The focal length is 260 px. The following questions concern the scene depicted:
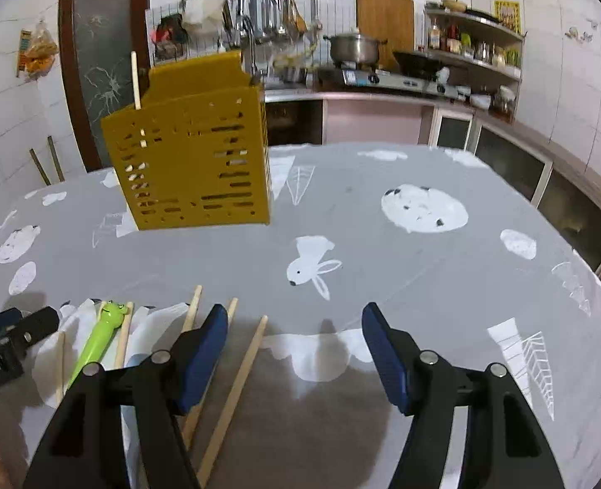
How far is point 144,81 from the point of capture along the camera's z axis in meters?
1.03

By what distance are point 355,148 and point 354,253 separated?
22.6 cm

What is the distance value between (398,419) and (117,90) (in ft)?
5.72

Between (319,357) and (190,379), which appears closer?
(190,379)

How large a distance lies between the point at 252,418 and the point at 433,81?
1525mm

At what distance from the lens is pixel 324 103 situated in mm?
888

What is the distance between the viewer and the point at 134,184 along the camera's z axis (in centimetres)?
21.0

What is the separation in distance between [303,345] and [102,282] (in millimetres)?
187

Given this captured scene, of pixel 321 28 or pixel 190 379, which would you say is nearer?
pixel 190 379

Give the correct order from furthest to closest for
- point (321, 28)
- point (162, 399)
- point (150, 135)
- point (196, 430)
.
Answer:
point (321, 28) > point (150, 135) > point (196, 430) > point (162, 399)

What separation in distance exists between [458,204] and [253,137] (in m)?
0.25

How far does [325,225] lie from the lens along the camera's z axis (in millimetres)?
239

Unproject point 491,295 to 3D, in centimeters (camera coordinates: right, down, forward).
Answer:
(16.1, 4.4, 17.0)

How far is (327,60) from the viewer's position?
1.21 metres

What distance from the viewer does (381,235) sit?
0.751ft

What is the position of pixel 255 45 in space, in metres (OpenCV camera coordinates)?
(-0.231, -1.045, 1.042)

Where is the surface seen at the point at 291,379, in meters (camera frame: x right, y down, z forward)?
(-0.005, 0.078, 0.135)

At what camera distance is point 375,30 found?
110.8 centimetres

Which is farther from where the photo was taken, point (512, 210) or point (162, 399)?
point (512, 210)

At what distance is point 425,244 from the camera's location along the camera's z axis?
0.719 feet

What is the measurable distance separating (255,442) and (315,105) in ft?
3.49

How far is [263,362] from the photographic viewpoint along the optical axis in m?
0.14

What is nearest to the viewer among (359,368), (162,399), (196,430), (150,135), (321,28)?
(162,399)
